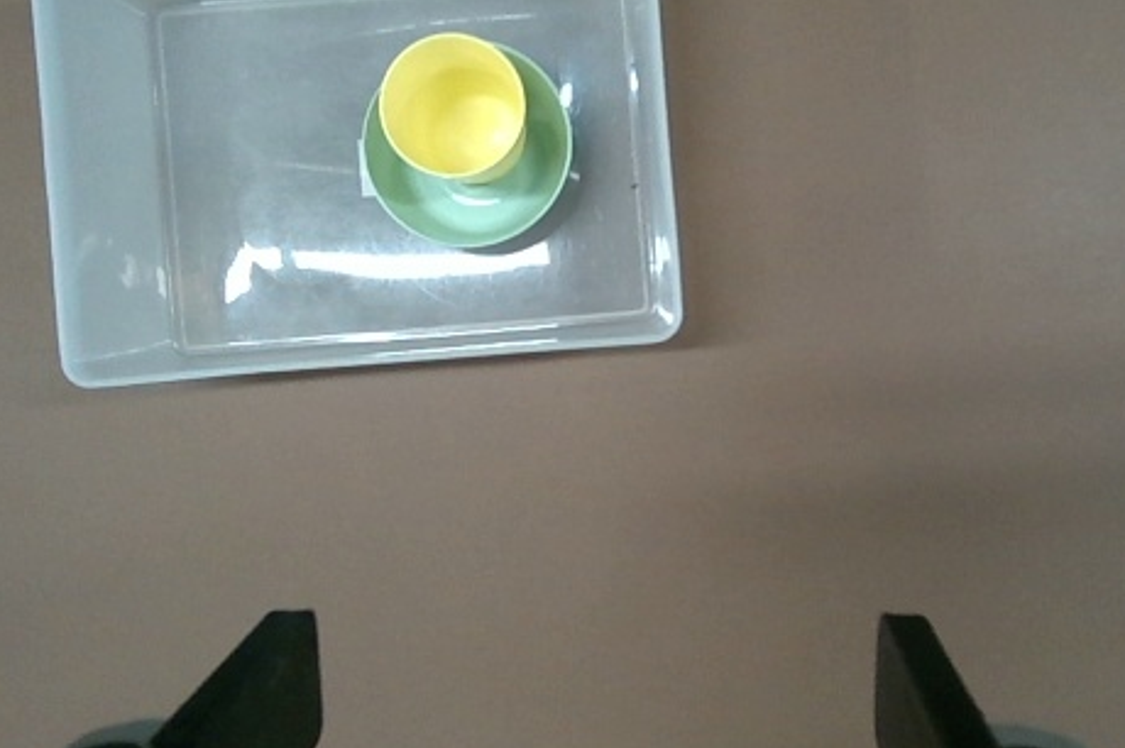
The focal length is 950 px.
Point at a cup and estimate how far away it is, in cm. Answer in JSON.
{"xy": [451, 96], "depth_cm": 49.3}
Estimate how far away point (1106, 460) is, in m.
0.590
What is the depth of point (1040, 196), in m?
0.591
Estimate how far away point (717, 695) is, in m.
0.583
